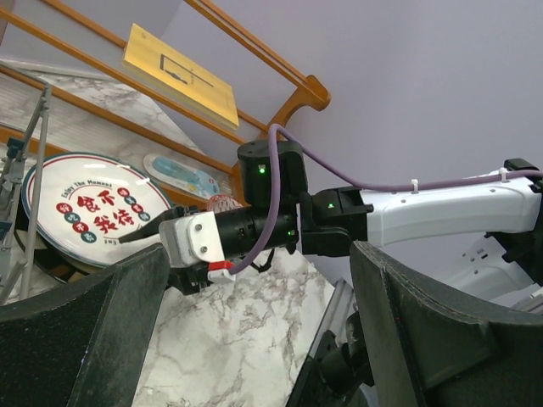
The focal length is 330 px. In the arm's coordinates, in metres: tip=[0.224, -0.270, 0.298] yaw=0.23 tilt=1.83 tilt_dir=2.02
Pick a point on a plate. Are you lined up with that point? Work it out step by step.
Plate: at (97, 198)
Going straight down, the gripper lands: below the image
Error right in the image ≈ -0.107 m
Error up in the image ≈ 0.284 m
Image right, in the arm's axes = (cos(yaw), sin(yaw)) = (cos(0.23), sin(0.23)) = (0.974, 0.228)
Image up, in the arm's axes = (-sin(yaw), cos(yaw)) = (-0.228, 0.974)
Move = error right × image right + error up × image up = -0.107 × (0.974, 0.228) + 0.284 × (-0.228, 0.974) = (-0.169, 0.252) m
Goal = tip + move = (0.224, -0.270) + (-0.169, 0.252) = (0.055, -0.018) m
Length of the move = √((-0.169)² + 0.252²) = 0.303 m
Lined up (within 0.02 m)? 0.303 ≥ 0.02, so no
